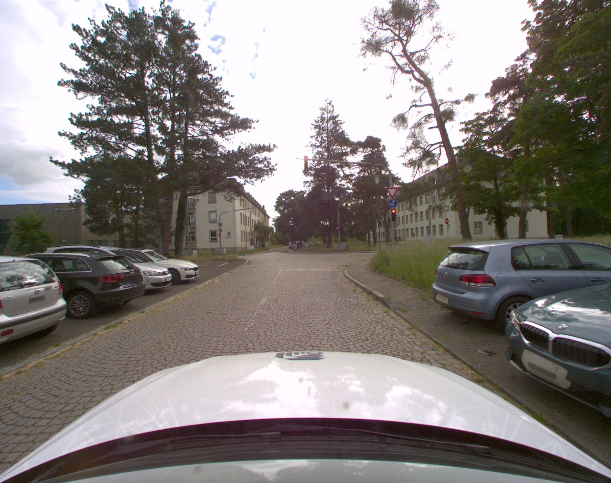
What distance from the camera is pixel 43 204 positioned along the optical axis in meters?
51.4

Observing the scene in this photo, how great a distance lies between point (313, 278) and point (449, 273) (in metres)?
7.70

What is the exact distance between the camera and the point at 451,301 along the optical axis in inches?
203

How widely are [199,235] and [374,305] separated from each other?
163ft

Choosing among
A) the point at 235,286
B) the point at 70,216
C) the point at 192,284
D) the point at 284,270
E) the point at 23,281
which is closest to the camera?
the point at 23,281

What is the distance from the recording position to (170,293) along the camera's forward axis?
9694 millimetres

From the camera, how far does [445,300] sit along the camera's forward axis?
5321 millimetres

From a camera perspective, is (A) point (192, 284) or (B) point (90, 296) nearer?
(B) point (90, 296)

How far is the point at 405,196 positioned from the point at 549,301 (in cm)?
2022

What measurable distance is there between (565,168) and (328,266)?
15408 millimetres

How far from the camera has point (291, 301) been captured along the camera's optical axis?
7667 millimetres

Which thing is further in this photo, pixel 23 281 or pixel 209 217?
pixel 209 217

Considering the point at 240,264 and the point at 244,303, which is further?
the point at 240,264

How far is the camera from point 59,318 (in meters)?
4.98

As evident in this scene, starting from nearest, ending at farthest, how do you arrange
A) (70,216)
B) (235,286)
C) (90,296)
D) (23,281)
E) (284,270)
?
(23,281)
(90,296)
(235,286)
(284,270)
(70,216)

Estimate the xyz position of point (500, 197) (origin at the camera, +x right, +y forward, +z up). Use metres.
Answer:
(17.25, 26.45, 3.86)

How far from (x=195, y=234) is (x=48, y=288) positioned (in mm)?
50261

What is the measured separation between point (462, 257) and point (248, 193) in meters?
70.2

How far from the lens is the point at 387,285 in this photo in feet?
30.6

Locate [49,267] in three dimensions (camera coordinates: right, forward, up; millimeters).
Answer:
(-4469, 4911, -456)

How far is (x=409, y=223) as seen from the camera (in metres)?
75.7

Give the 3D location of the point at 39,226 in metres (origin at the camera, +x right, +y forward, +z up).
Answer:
(-37.94, 40.01, 2.15)

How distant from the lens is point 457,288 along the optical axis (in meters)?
5.08
